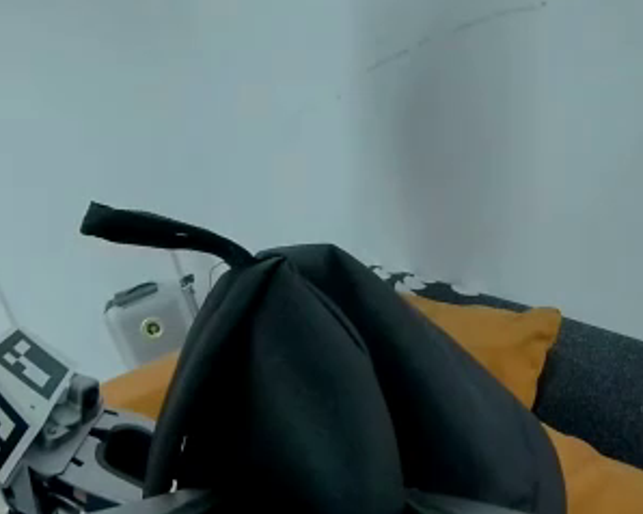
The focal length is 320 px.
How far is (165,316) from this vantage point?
129.0cm

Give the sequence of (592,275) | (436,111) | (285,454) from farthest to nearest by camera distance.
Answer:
(436,111), (592,275), (285,454)

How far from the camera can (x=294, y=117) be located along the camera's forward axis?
0.657 metres

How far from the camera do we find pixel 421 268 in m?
0.476

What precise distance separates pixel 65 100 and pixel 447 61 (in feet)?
4.939

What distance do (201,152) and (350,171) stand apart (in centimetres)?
82.2

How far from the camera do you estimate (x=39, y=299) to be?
46.38 inches

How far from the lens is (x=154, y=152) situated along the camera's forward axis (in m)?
1.360

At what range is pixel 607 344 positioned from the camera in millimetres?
243

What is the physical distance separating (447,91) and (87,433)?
502 mm

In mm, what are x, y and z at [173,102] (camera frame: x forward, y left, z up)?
(1315, 620, 685)

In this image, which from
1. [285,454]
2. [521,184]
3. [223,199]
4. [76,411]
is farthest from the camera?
[223,199]

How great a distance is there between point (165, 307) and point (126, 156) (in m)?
0.686

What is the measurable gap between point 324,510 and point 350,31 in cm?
57.6

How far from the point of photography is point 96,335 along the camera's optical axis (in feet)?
4.339

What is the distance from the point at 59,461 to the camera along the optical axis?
0.155m

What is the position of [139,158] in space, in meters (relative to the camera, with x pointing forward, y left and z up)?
(1.330, 0.787, 0.457)

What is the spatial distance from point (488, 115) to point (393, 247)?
0.241 m

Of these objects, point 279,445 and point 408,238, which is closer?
point 279,445

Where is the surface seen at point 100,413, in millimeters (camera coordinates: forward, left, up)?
(223, 191, -127)

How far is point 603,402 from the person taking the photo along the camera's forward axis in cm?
21.3

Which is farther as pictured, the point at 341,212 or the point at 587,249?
the point at 341,212

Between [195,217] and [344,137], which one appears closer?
[344,137]
